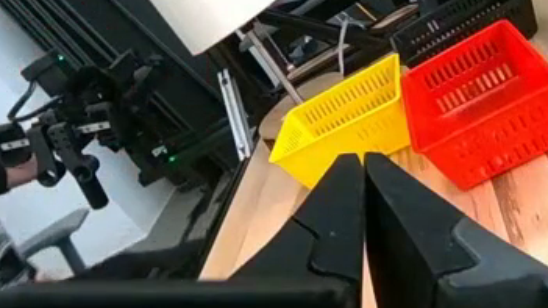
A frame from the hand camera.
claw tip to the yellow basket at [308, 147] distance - 39 cm
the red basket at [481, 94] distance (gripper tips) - 41 cm
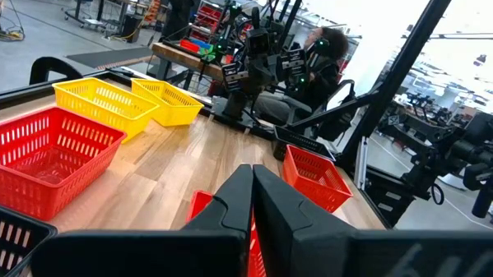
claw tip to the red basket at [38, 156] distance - 37 cm
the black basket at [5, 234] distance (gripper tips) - 23 cm
